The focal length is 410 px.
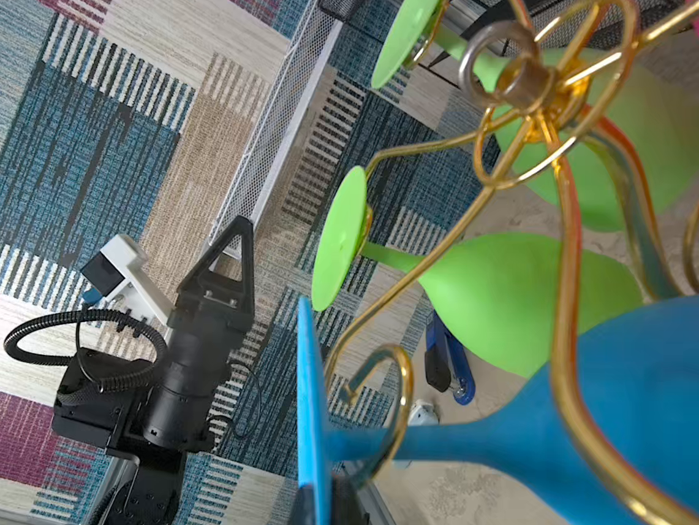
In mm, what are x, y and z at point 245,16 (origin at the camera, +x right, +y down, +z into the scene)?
(-169, -371, 668)

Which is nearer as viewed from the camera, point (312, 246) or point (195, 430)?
point (195, 430)

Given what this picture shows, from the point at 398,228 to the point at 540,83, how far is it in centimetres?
66.6

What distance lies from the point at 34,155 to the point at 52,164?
0.084 feet

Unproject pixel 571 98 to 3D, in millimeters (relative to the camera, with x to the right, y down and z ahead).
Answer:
(64, -44, 126)

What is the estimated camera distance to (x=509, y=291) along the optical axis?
22.6 cm

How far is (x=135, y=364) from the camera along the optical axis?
36.2 cm

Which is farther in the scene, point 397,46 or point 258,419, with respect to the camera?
point 258,419

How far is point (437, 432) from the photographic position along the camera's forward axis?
0.113m

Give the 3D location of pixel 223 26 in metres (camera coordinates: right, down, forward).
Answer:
(-0.203, -0.352, 0.659)

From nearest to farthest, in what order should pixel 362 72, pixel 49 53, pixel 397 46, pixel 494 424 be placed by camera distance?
pixel 494 424
pixel 397 46
pixel 49 53
pixel 362 72

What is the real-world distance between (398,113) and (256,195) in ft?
1.004

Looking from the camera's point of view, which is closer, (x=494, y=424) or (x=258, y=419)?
(x=494, y=424)

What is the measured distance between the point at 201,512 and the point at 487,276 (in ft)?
2.485

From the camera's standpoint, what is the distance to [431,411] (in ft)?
2.035

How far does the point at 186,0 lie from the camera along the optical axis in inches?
25.12

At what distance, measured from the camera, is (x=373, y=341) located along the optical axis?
0.805 meters

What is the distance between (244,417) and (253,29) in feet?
2.063

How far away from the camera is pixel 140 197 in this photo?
65.1cm

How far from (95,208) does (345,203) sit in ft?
1.871

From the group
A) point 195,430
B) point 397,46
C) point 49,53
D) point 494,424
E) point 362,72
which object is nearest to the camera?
point 494,424

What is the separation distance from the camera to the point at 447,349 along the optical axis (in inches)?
24.10

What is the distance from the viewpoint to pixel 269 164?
62.3cm
